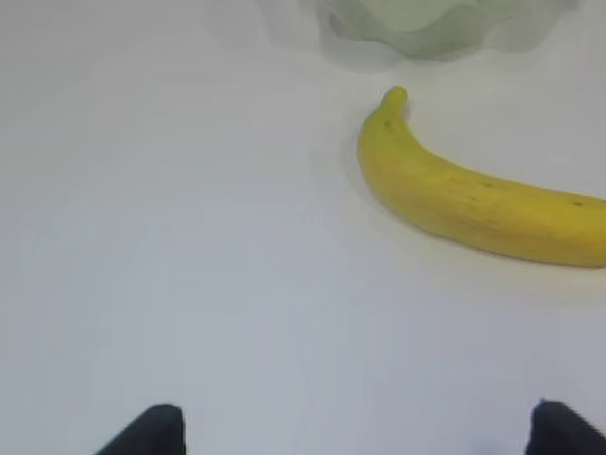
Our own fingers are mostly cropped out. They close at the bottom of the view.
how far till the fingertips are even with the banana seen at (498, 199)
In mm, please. 276
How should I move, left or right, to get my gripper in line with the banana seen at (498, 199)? right
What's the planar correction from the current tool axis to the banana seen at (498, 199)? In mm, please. 82 right, then 32 down
